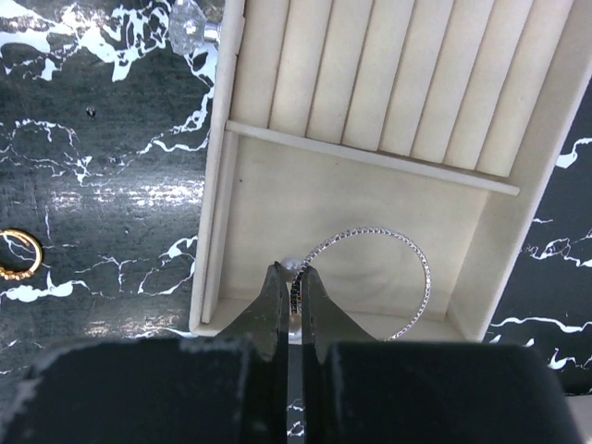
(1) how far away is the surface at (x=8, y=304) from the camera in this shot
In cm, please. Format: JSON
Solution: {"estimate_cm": 16.5}
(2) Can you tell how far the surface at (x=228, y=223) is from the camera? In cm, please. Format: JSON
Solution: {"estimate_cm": 16.1}
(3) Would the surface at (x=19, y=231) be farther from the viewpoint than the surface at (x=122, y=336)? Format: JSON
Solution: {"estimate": false}
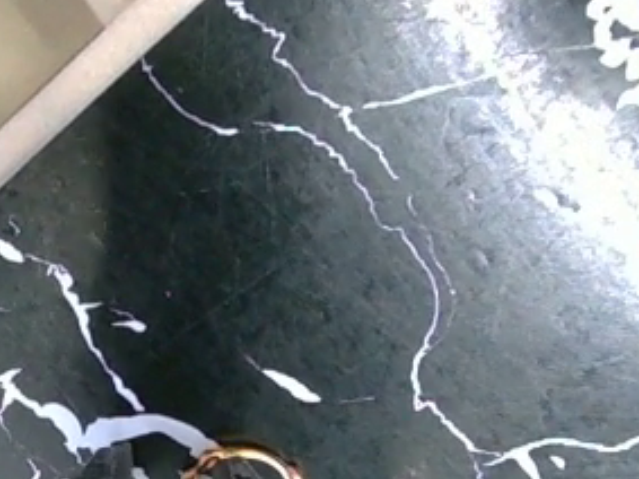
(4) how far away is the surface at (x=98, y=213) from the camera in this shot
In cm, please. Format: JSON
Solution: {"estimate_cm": 13.4}
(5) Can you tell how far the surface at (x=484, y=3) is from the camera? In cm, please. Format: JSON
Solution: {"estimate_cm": 12.9}
